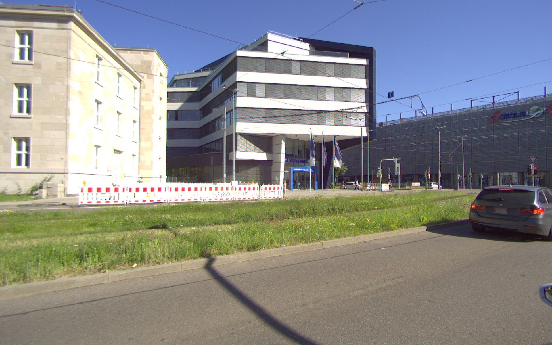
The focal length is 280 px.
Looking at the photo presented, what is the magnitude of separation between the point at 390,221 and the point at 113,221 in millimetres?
7856

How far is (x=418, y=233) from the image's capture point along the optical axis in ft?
25.3

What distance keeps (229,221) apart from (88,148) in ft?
60.2

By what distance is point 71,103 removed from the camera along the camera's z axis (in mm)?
19769

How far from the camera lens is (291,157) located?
47595 mm

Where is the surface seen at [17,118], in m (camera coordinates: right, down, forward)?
(-17.50, -3.64, 19.02)

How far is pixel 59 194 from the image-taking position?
18.7 meters

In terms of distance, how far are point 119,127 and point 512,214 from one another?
97.0 ft

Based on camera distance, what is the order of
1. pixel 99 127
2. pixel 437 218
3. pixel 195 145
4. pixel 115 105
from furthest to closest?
pixel 195 145
pixel 115 105
pixel 99 127
pixel 437 218

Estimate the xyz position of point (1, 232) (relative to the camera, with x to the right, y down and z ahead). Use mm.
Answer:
(-6397, 1285, 6539)

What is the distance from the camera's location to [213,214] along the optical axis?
963cm

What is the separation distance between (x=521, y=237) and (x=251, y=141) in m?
37.8

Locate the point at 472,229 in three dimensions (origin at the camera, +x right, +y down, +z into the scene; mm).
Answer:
(5673, 1548, 8252)

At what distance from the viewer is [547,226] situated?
792 cm

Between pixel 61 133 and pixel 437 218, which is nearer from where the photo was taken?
pixel 437 218

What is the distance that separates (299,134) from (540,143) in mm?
69220

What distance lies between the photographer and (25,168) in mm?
18929

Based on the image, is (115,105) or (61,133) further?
(115,105)

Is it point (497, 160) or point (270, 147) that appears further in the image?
point (497, 160)

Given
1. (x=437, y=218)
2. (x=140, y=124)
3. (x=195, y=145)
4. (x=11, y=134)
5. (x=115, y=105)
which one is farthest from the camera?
(x=195, y=145)

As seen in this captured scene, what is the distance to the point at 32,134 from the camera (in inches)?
752

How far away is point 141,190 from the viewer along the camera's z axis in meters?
17.5

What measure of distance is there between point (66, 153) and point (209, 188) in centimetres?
1012
